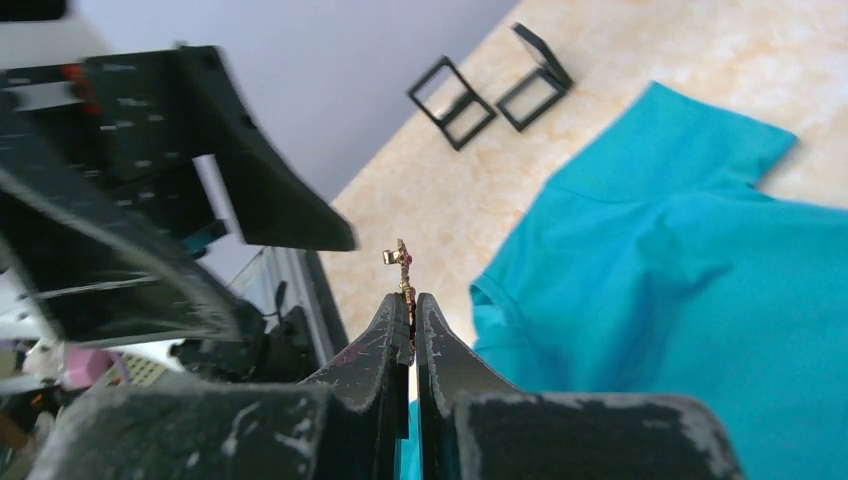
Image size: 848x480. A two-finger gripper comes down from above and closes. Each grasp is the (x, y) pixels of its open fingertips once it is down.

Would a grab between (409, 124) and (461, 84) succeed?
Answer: No

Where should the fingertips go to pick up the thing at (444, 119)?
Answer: [[416, 114], [467, 73]]

